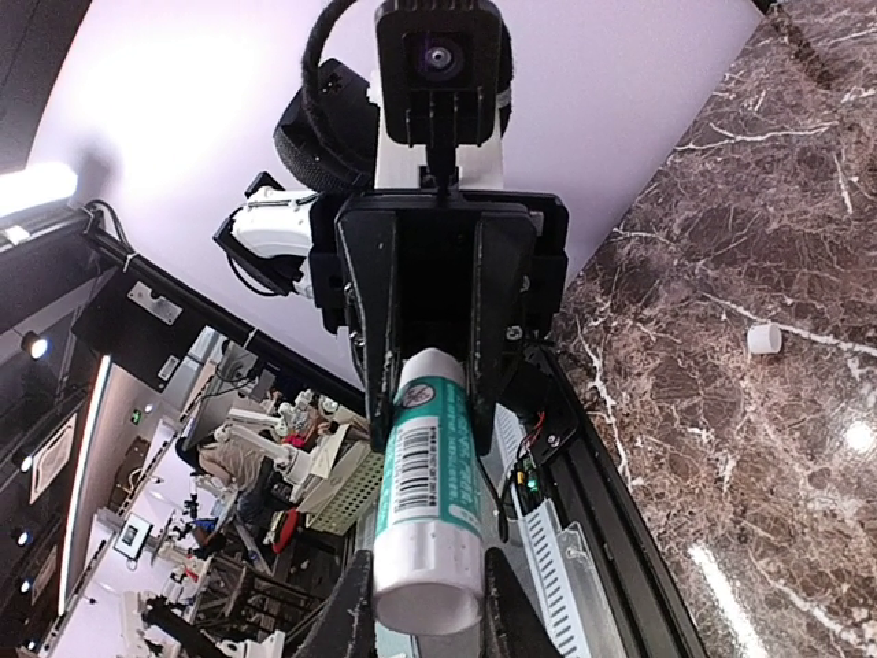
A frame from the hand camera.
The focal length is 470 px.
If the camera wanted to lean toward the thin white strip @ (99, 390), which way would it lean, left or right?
left
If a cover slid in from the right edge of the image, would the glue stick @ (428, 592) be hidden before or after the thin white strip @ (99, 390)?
before
